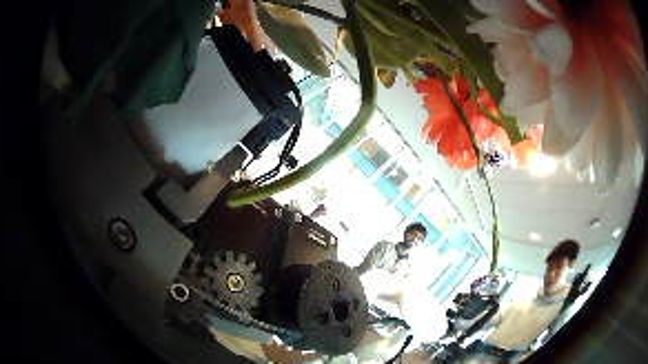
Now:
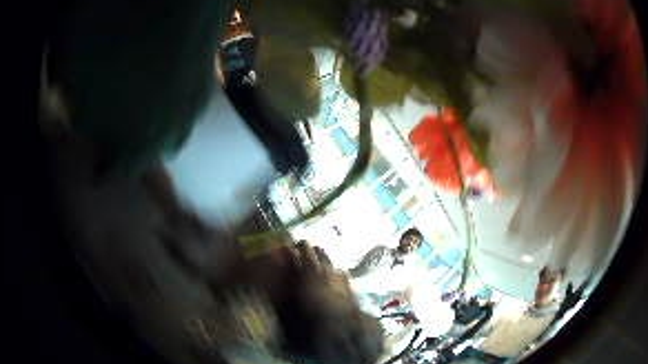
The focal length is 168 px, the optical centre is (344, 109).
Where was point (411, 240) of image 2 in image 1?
[415, 236]
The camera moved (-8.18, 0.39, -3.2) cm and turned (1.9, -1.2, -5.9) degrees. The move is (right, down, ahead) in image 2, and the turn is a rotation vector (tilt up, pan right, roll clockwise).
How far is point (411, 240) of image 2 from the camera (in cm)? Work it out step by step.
Match in image 1: (415, 236)
Lens distortion: too large to triangulate
Depth ≈ 97.4 cm
